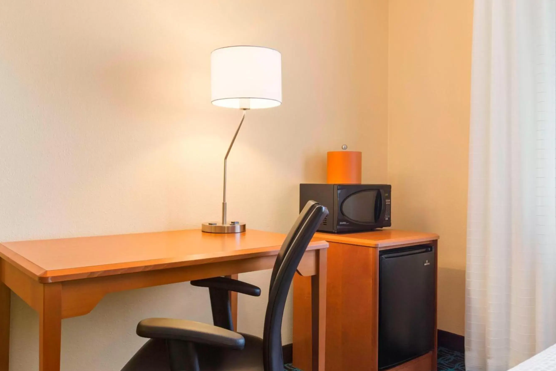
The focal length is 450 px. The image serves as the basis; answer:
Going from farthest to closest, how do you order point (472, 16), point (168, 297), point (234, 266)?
point (472, 16), point (168, 297), point (234, 266)

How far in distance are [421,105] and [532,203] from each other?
959 millimetres

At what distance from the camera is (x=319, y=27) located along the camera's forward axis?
2.65 m

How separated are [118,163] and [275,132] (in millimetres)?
867

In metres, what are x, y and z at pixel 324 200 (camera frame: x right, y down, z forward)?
(0.24, 0.08, 2.31)

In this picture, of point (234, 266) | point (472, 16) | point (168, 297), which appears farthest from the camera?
point (472, 16)

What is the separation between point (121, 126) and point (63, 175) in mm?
318

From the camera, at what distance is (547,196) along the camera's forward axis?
206 centimetres

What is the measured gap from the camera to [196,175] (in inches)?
85.0

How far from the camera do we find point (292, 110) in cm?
253

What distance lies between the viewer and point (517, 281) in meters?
2.13

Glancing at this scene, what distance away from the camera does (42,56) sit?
1747 mm

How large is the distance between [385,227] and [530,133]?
3.10ft

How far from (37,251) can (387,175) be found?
222cm

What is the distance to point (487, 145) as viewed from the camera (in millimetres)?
2304

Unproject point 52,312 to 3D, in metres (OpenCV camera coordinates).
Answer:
(-0.58, 0.32, 1.14)

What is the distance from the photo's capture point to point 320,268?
1.72 meters

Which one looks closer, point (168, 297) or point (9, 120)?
point (9, 120)

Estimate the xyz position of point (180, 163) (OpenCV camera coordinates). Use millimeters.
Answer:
(-455, -101, 2108)

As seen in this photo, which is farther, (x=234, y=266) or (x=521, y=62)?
(x=521, y=62)

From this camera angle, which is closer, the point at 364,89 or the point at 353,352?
the point at 353,352

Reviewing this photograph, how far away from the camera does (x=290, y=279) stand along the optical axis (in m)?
1.25

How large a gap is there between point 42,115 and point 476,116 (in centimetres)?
201
